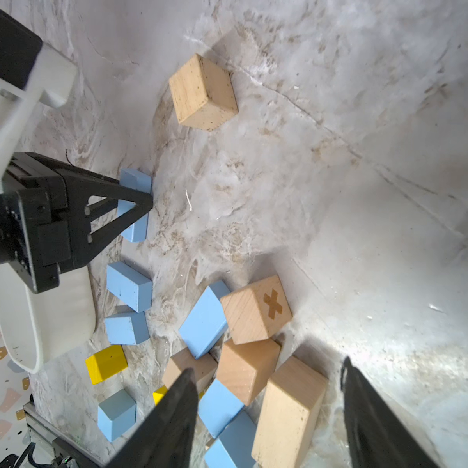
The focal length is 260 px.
Viewed from the camera, which direction does the cross move if it trades places with the wooden cube at (202, 91): right or left?
left
If the camera's view of one object were obstructed by the other after lining them up, which would be doing the obstructing, the cross or the yellow cube at (106, 363)?
the cross
Suppose a sound pulse were emitted from the camera. Which would it hit sooner, the yellow cube at (106, 363) or the cross?
the cross
If you subtract the horizontal image position of the blue block at (129, 285) from that of the cross, measured from the left edge, is the result positive?
yes
Suppose the blue block at (129, 285) was accidentally set down in the wooden cube at (202, 91)'s spot. To return it, should it go right or left in this view?
left
